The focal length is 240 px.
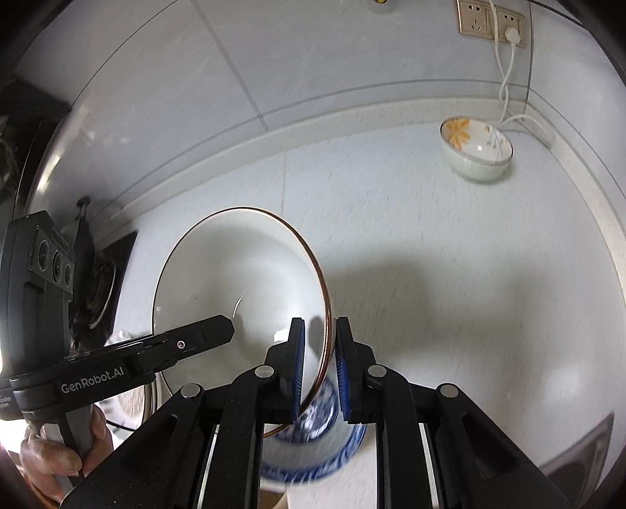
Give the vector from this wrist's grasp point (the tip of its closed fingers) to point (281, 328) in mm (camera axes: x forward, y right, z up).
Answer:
(33, -23, -8)

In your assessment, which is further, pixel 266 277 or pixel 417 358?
pixel 417 358

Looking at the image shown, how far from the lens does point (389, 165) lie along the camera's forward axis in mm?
350

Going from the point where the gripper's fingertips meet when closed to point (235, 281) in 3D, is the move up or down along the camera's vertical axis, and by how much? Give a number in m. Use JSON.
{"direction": "up", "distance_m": 0.023}

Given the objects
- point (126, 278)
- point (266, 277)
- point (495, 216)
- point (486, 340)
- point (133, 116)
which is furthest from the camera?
point (126, 278)

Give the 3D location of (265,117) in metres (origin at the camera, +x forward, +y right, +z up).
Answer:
(0.390, -0.089, 0.277)

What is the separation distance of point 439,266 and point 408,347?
4.04 inches

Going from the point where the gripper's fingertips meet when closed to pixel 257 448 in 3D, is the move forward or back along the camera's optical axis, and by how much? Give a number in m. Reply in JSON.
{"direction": "back", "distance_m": 0.078}

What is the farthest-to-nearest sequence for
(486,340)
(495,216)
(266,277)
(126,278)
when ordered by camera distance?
(126,278), (495,216), (486,340), (266,277)

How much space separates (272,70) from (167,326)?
401mm

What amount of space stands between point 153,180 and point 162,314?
1.637ft

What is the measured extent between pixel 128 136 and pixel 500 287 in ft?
2.33

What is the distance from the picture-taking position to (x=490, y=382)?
183mm

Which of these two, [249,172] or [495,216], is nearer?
[495,216]

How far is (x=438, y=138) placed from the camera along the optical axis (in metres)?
0.35

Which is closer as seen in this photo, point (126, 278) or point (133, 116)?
point (133, 116)

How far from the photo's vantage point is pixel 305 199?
0.37m

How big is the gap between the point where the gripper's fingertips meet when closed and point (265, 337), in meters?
0.05

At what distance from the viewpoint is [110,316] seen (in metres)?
0.41

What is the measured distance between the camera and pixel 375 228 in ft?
1.01

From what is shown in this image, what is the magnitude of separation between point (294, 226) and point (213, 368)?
235 millimetres

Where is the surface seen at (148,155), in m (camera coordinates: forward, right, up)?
(0.417, -0.377, 0.249)

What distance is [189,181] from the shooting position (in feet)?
1.61

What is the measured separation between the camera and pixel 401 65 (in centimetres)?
28.9

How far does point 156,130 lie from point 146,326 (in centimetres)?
39.4

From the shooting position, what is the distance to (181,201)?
493 millimetres

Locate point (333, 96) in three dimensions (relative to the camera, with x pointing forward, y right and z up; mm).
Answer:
(356, 36, 299)
